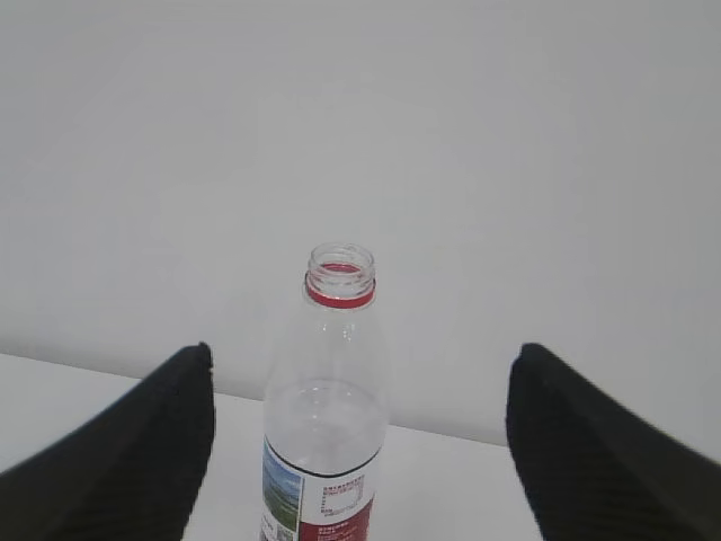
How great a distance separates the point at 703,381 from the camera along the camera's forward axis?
42.5 cm

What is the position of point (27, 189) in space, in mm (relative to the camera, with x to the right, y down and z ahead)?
(-250, -45, 415)

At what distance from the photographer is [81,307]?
1.509 feet

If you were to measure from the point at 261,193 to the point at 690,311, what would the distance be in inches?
12.55

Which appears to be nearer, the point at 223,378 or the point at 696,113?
the point at 696,113

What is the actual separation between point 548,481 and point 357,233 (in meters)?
0.314

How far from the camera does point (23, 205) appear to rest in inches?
16.56

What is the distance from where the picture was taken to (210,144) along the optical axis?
1.269 feet

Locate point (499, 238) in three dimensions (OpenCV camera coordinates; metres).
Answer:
(0.097, -0.008, 0.391)

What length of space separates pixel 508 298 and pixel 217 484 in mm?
244

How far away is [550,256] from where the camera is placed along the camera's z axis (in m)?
0.392

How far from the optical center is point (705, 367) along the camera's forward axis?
0.420 metres

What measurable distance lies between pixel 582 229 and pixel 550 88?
0.328ft

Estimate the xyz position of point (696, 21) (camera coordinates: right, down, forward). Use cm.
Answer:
(18.9, -12.9, 31.5)

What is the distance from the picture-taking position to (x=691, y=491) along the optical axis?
0.069 m

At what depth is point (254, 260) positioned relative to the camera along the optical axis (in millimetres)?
423

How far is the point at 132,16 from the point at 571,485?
37.1 cm

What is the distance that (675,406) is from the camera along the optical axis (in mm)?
439

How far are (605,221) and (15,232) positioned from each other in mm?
437

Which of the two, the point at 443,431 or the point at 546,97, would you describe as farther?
the point at 443,431
